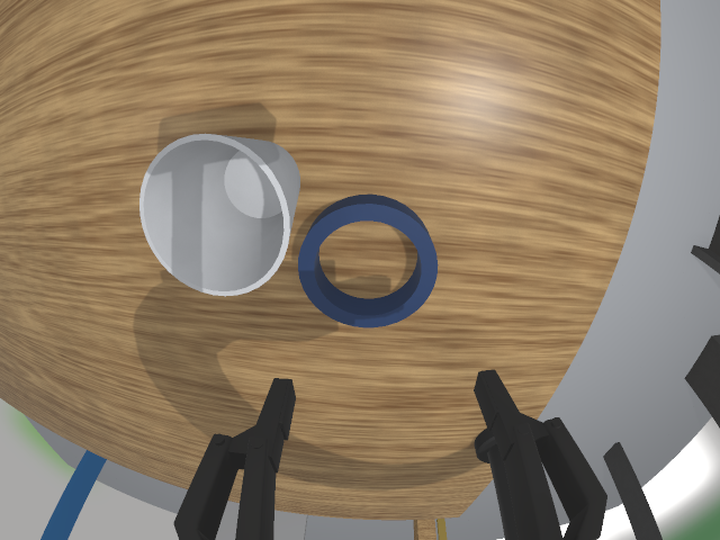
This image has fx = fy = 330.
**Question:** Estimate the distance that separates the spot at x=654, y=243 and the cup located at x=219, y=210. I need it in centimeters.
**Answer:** 168.6 cm

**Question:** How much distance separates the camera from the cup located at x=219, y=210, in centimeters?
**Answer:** 21.4 cm

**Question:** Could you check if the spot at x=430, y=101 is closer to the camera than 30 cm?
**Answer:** Yes

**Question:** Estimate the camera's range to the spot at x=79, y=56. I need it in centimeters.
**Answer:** 16.5 cm

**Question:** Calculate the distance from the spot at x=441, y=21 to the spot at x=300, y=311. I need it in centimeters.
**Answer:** 25.0 cm

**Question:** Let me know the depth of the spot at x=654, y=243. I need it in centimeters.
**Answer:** 106.3 cm

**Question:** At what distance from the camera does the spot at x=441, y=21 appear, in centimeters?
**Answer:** 16.6 cm

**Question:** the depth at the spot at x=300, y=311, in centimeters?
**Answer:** 27.6 cm

